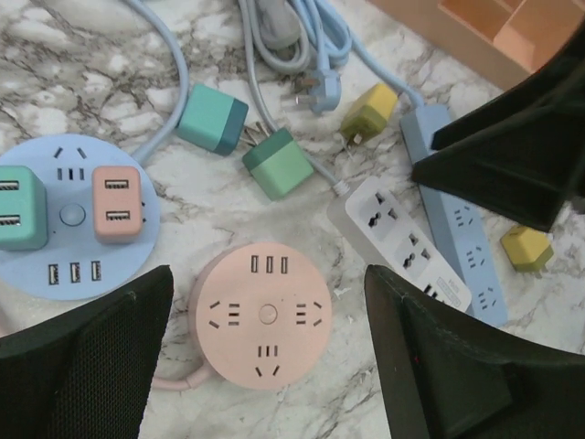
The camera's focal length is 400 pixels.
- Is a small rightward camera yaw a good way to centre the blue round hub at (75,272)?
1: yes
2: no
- 2: no
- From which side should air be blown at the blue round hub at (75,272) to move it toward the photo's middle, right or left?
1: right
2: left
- 2: left
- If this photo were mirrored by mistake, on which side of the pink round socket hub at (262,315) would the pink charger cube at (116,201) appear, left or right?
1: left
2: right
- 2: right
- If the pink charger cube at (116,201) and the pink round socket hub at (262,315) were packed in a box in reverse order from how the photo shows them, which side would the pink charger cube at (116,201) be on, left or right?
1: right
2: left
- 1: right
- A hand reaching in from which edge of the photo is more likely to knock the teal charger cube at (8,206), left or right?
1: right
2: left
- 2: left
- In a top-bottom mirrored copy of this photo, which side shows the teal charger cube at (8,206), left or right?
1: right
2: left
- 2: left
